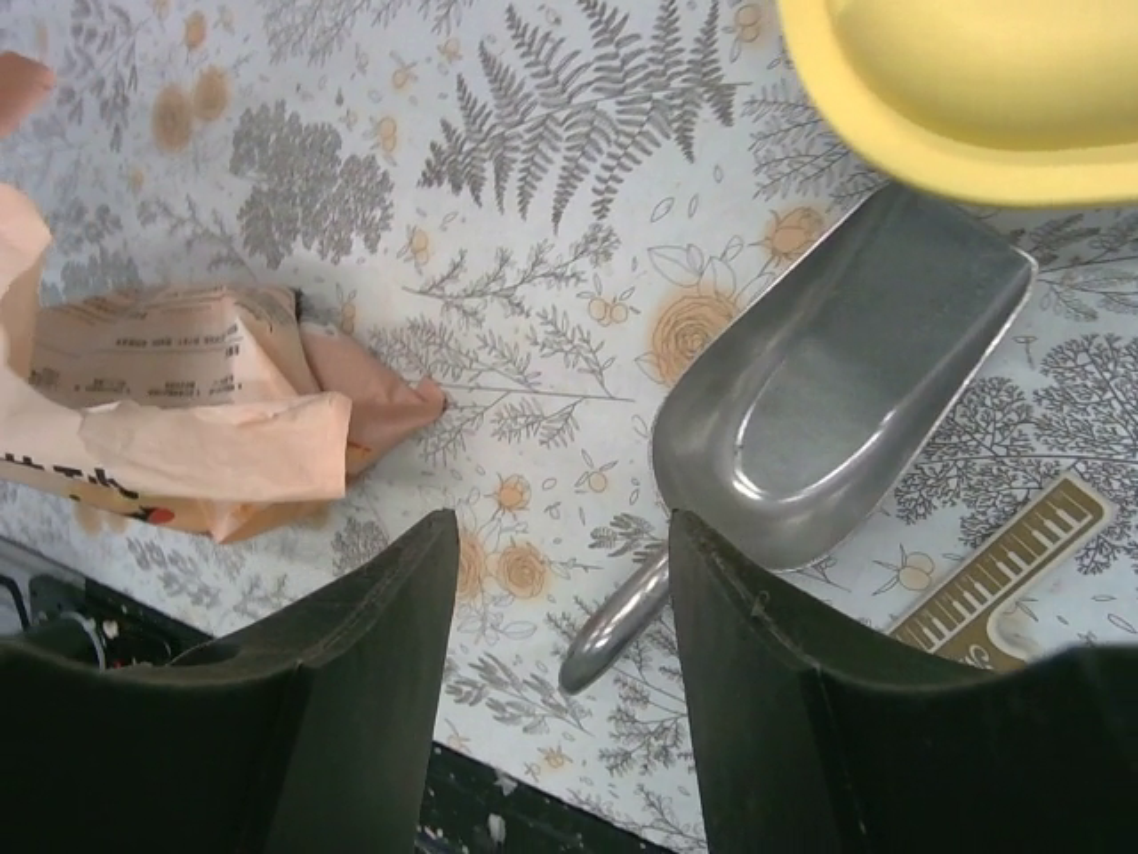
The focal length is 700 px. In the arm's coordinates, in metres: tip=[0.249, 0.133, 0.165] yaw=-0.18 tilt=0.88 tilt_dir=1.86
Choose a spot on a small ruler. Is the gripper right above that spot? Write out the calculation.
Small ruler: pixel (950, 623)
Where the gripper would land: (751, 444)
Gap right in the image ≈ 0.075 m
Gap up in the image ≈ -0.060 m
Image right, in the arm's axes = (cos(yaw), sin(yaw)) = (cos(-0.18), sin(-0.18)) = (0.984, -0.179)
Image up, in the arm's axes = (-sin(yaw), cos(yaw)) = (0.179, 0.984)
Move = gap right · image right + gap up · image up = 0.075 · (0.984, -0.179) + (-0.060) · (0.179, 0.984) = (0.063, -0.072) m
Target = tip + move = (0.249, 0.133) + (0.063, -0.072) = (0.312, 0.061) m
Distance to move = √(0.063² + (-0.072)²) = 0.096 m
Lined up (within 0.02 m)? 0.096 ≥ 0.02, so no
